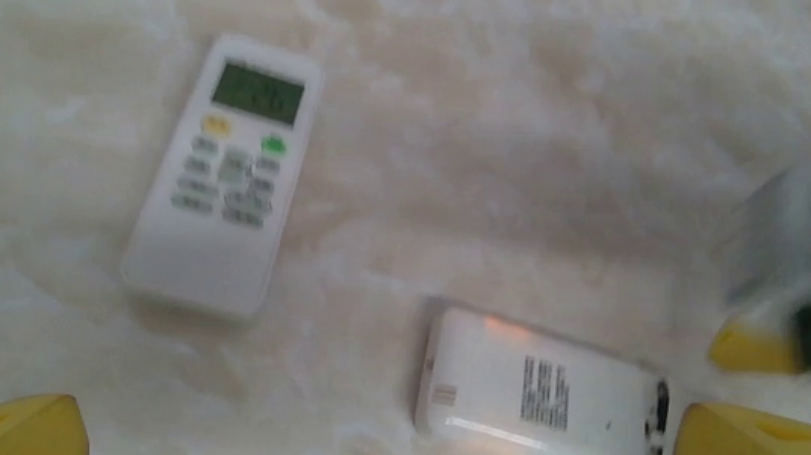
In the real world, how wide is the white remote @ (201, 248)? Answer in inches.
I'd estimate 2.1 inches.

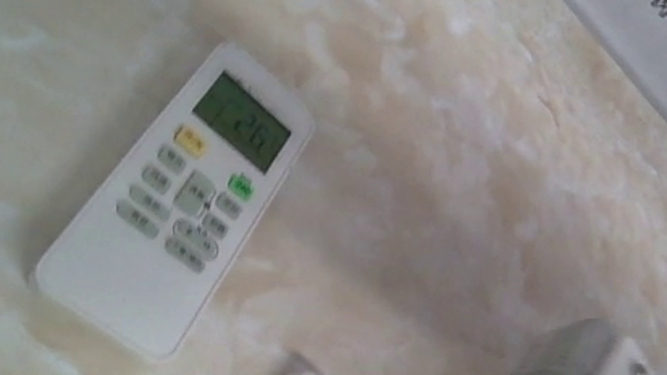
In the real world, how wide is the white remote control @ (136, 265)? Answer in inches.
I'd estimate 2.1 inches.

